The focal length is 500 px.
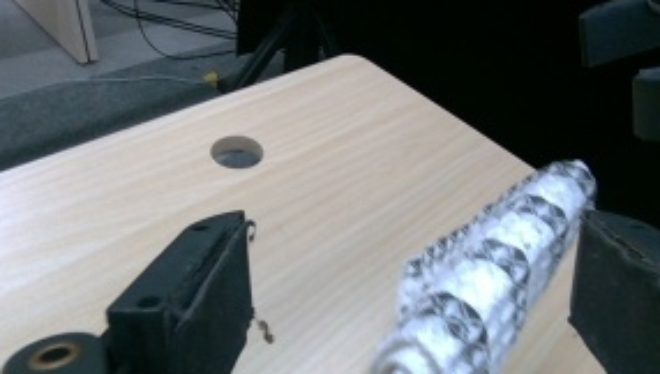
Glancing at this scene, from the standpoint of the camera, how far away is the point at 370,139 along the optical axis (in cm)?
53.8

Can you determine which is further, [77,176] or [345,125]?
[345,125]

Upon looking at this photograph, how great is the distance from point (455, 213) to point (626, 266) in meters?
0.40

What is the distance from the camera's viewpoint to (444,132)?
0.57 meters

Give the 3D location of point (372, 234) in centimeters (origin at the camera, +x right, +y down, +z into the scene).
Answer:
(3.8, 4.2, 43.9)

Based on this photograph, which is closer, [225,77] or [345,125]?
[345,125]

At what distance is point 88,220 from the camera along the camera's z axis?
40.9 centimetres

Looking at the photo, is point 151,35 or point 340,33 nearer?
point 340,33

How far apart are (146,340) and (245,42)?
5.112ft

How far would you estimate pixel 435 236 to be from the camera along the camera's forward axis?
446 mm

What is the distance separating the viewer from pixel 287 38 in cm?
150.5

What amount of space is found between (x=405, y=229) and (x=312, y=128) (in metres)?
0.16

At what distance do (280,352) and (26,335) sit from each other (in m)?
0.16

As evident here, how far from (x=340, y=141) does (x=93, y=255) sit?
0.25 meters

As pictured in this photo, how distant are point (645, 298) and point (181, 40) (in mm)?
1911

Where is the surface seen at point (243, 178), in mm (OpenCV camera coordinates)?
(-78, -7, 468)

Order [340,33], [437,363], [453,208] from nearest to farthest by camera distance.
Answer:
[437,363] < [453,208] < [340,33]

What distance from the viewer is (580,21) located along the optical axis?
0.21m

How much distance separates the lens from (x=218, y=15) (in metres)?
2.00

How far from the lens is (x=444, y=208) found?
1.560ft

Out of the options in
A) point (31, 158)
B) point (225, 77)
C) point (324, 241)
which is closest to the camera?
point (324, 241)

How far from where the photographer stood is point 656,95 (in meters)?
0.15

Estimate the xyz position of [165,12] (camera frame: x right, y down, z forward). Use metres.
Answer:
(-0.607, -0.647, 1.942)
